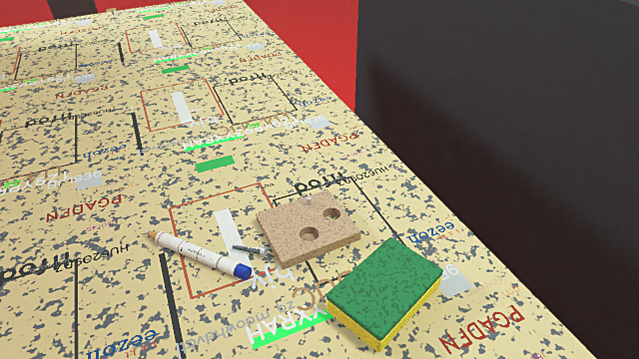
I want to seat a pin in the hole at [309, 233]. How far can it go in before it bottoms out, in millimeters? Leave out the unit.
9
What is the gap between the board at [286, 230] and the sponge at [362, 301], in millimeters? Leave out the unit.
31
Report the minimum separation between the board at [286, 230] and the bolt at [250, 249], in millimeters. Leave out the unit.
5
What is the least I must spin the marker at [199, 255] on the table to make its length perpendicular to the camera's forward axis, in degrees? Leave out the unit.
26
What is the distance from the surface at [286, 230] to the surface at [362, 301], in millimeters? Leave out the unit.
116
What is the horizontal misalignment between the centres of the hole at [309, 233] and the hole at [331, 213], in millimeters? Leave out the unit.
36
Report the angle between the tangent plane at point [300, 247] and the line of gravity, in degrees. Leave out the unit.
90
